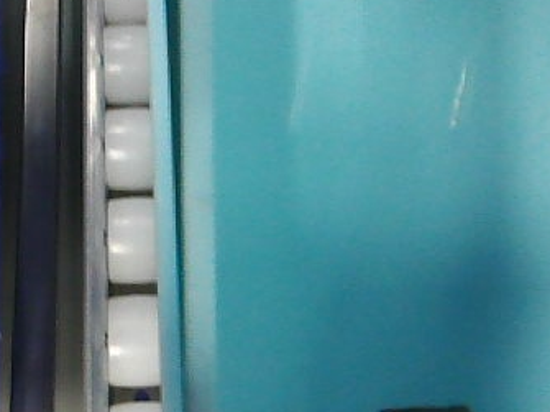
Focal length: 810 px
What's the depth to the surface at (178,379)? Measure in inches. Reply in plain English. From the viewpoint of this photo, the surface at (178,379) is 5.9 inches away.
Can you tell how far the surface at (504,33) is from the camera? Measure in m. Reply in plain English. The surface at (504,33) lies at roughly 0.238 meters from the camera.
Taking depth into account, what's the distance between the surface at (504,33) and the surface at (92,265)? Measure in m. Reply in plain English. As the crow flies, the surface at (504,33) to the surface at (92,265) is 0.137 meters.
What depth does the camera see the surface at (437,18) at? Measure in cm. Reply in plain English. The estimated depth of the surface at (437,18) from the camera is 23.6 centimeters.
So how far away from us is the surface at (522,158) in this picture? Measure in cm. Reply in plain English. From the lens, the surface at (522,158) is about 23.6 centimeters away.
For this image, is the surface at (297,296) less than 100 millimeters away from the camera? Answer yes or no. no
